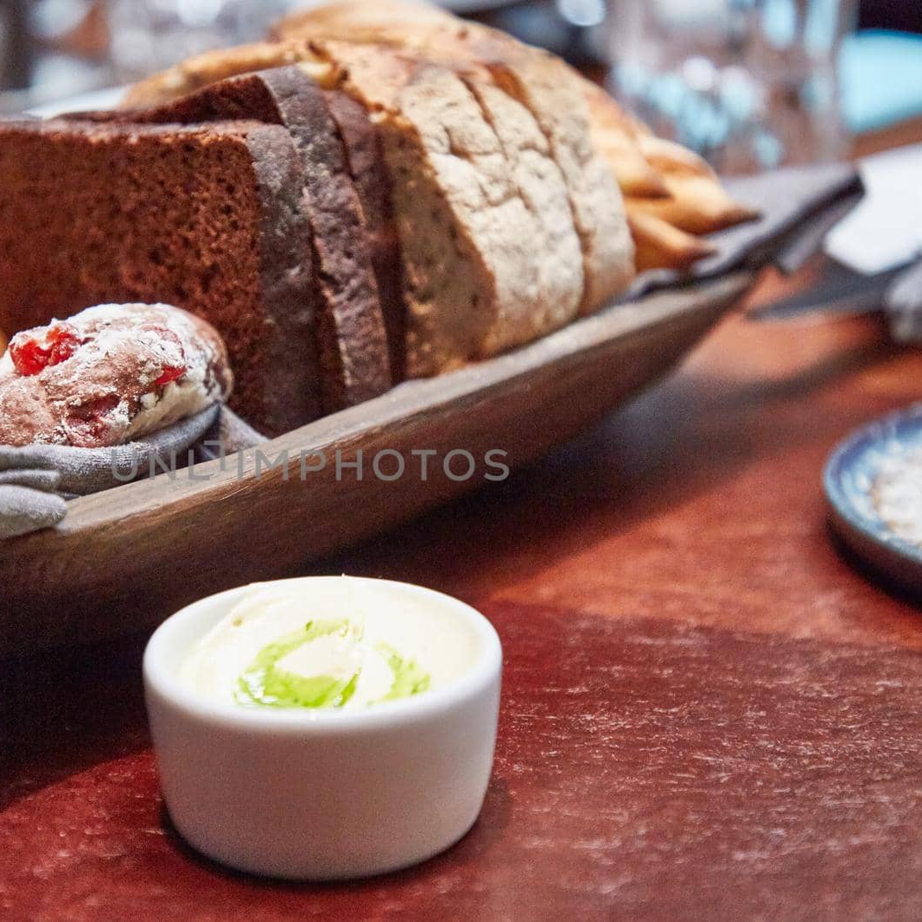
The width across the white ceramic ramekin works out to 6.5 cm.
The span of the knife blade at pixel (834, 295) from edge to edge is 1.8 cm.
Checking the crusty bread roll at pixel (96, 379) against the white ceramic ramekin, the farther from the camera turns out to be the crusty bread roll.
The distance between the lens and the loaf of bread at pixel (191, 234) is 49.3 cm.
